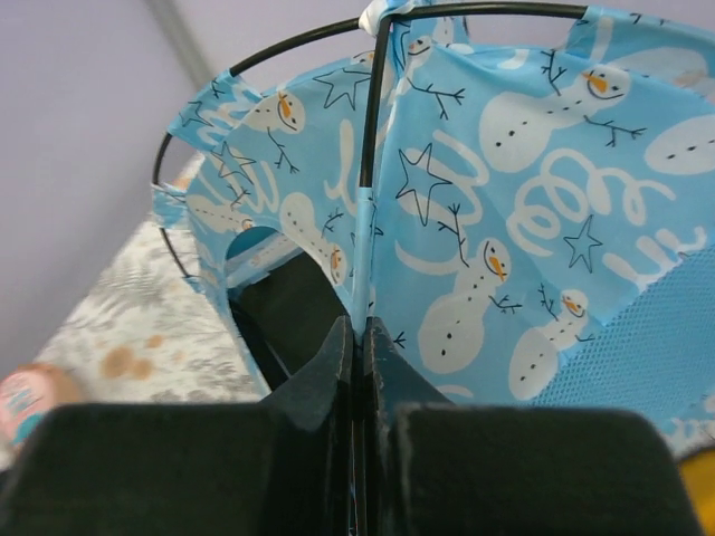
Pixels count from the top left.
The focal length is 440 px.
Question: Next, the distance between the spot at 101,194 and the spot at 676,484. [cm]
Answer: 77.2 centimetres

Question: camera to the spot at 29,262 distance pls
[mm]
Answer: 598 millimetres

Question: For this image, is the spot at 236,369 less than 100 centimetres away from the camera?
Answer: yes

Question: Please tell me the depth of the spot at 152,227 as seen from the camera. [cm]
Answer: 67.9 centimetres

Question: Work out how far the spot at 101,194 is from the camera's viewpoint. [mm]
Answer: 664 millimetres

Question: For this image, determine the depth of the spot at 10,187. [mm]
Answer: 549 millimetres

